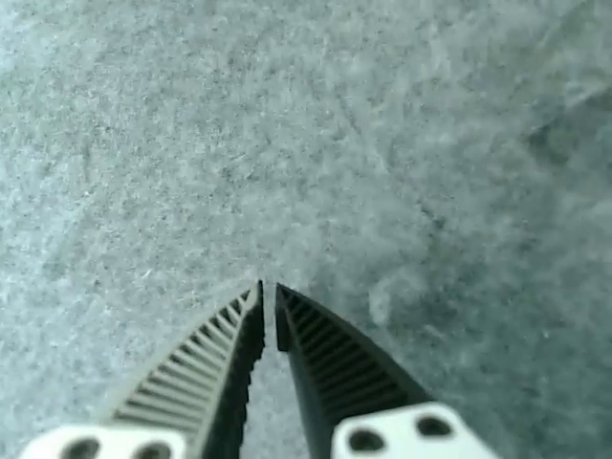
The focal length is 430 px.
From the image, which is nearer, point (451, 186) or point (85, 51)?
point (451, 186)

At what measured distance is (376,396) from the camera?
0.282 feet

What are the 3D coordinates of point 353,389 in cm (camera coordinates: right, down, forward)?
(1.0, 3.2, 8.8)

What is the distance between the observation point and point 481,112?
0.495 ft

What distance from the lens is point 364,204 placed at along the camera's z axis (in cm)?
15.3

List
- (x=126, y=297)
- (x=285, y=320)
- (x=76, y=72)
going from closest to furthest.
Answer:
(x=285, y=320), (x=126, y=297), (x=76, y=72)

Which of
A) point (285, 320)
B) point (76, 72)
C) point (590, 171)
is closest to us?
point (285, 320)

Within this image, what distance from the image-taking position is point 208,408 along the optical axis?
3.27 inches

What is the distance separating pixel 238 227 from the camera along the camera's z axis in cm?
16.2

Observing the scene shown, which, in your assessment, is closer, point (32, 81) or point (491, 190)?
point (491, 190)

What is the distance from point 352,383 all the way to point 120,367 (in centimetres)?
10.6

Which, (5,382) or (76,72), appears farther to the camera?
(76,72)

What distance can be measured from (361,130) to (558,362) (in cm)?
9.9

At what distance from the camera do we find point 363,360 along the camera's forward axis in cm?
9.6

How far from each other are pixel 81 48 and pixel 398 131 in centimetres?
15.3

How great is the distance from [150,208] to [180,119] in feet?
0.130

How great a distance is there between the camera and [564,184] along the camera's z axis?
0.139 metres

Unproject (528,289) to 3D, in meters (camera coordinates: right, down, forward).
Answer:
(0.070, 0.018, 0.135)

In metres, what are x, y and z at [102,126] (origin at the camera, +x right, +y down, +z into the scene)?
(-0.087, -0.046, 0.187)

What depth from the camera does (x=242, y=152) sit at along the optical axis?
16.9cm

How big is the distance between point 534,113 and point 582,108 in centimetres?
1.5

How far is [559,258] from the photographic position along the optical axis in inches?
5.33

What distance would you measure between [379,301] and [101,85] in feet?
0.502
